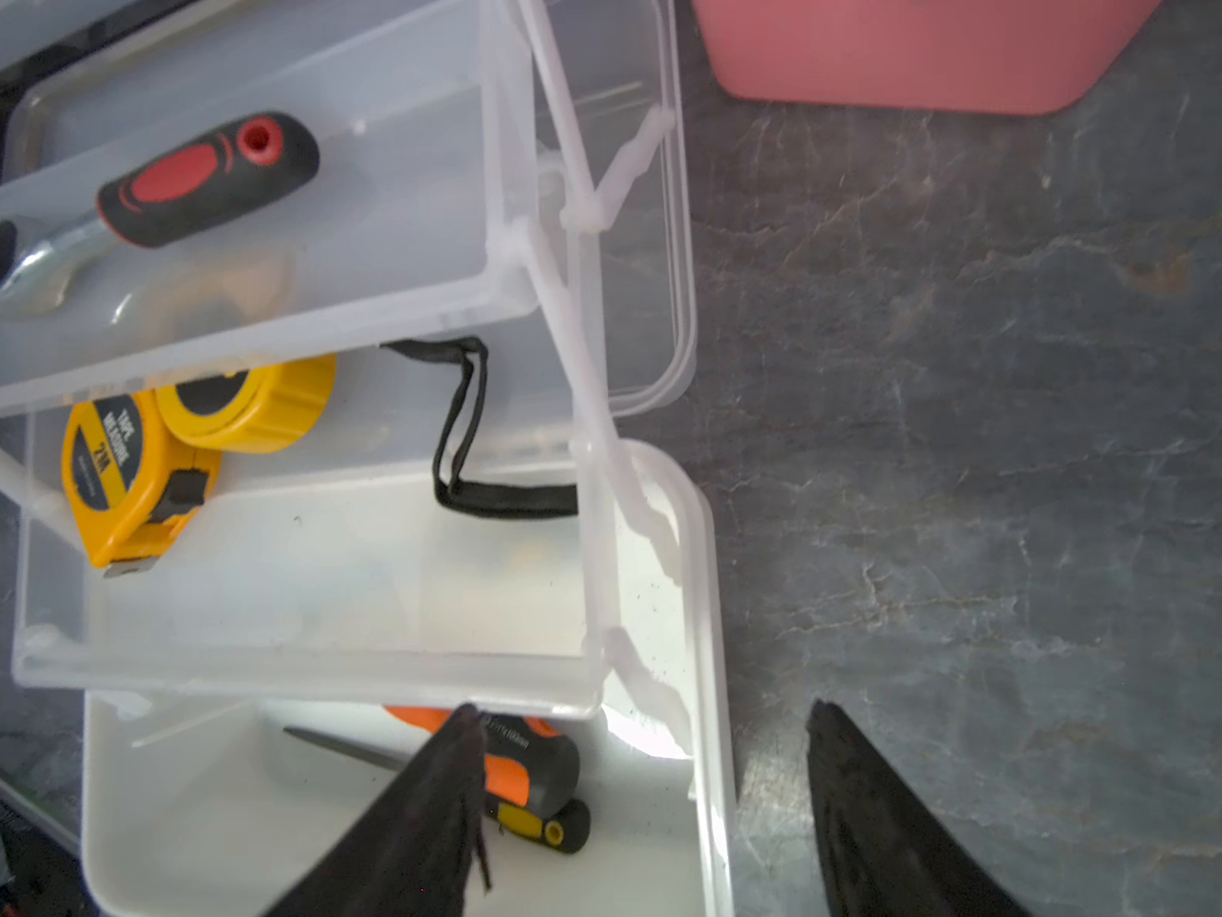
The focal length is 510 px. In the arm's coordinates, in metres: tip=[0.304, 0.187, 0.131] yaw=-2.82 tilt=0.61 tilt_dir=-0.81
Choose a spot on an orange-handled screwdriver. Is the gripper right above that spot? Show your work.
Orange-handled screwdriver: pixel (534, 769)
Going straight down, the gripper lands at: (726, 607)
Error right in the picture ≈ -0.072 m
Error up in the picture ≈ -0.058 m
Picture right, in the arm's axes = (cos(yaw), sin(yaw)) = (cos(-2.82), sin(-2.82)) = (-0.949, -0.316)
Picture up, in the arm's axes = (-sin(yaw), cos(yaw)) = (0.316, -0.949)
Move = error right × picture right + error up × picture up = -0.072 × (-0.949, -0.316) + (-0.058) × (0.316, -0.949) = (0.050, 0.078) m
New position = tip + move = (0.304, 0.187) + (0.050, 0.078) = (0.354, 0.265) m
Distance to move = √(0.050² + 0.078²) = 0.093 m
Lined up (within 0.02 m)? 0.093 ≥ 0.02, so no
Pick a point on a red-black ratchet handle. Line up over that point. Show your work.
Red-black ratchet handle: pixel (249, 160)
Going straight down, the gripper lands at: (726, 607)
Error right in the picture ≈ -0.098 m
Error up in the picture ≈ 0.117 m
Picture right, in the arm's axes = (cos(yaw), sin(yaw)) = (cos(-2.82), sin(-2.82)) = (-0.949, -0.316)
Picture up, in the arm's axes = (-sin(yaw), cos(yaw)) = (0.316, -0.949)
Move = error right × picture right + error up × picture up = -0.098 × (-0.949, -0.316) + 0.117 × (0.316, -0.949) = (0.130, -0.080) m
New position = tip + move = (0.304, 0.187) + (0.130, -0.080) = (0.434, 0.107) m
Distance to move = √(0.130² + (-0.080)²) = 0.153 m
Lined up before moving (within 0.02 m)? 0.153 ≥ 0.02, so no
